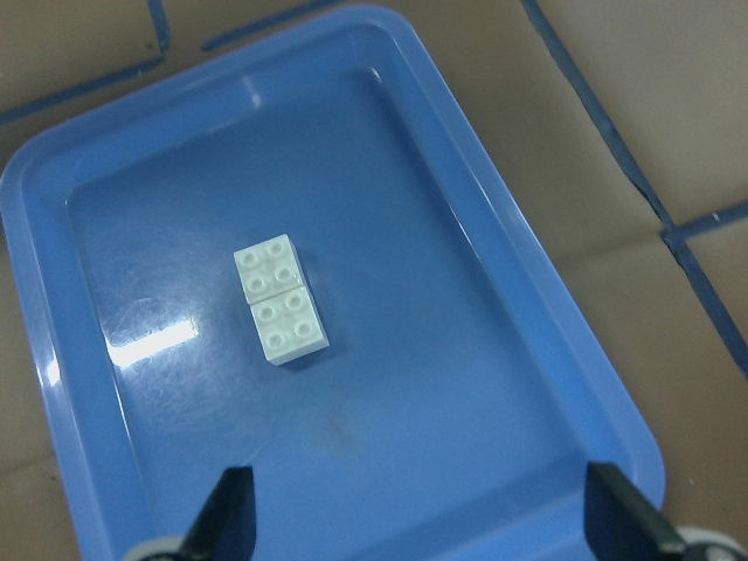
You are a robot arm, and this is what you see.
Input: Could you estimate how far the tray @ (437, 435) is from the camera? Give it in cm. Round it.
Output: 28 centimetres.
Input: Does the width of the block @ (286, 320) exceed 5.7 centimetres? Write 1 for yes and 0 for no.
Output: 0
Input: How far does the tray @ (437, 435) sit from the block @ (286, 320)? Give it in cm. Round it.
Output: 10 centimetres.
